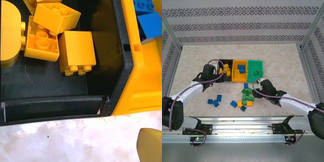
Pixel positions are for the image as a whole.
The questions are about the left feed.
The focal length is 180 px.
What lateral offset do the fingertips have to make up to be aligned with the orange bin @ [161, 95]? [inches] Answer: right by 4.1 inches
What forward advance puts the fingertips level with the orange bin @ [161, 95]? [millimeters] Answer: approx. 97 millimeters
